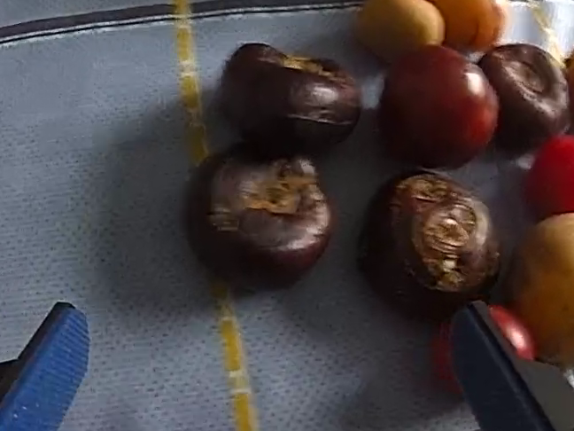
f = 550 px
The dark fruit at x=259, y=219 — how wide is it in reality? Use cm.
approx. 4 centimeters
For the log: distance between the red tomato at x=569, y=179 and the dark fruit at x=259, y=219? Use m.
approx. 0.10 meters
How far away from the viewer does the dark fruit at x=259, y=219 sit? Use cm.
approx. 14 centimeters
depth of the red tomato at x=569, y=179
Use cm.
approx. 16 centimeters
